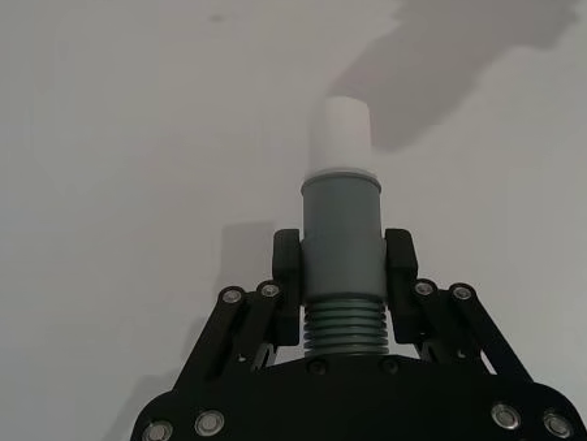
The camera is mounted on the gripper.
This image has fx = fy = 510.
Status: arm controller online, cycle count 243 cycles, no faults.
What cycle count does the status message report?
The reported cycle count is 243 cycles.
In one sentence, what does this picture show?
A black gripper is holding a grey cylinder with a white end and a ribbed base against a plain pale background.
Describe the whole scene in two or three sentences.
A black robotic gripper with jointed fingers holds a grey cylindrical object with a white tip and a ribbed lower section. Behind it is a plain, pale surface with soft shadows falling across it.
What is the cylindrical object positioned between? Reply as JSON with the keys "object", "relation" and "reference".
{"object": "cylindrical object", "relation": "between", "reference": "gripper fingers"}
Quick one: depth of point 112,91? Answer in centimeters. Roughly is fine. Digits only.
28
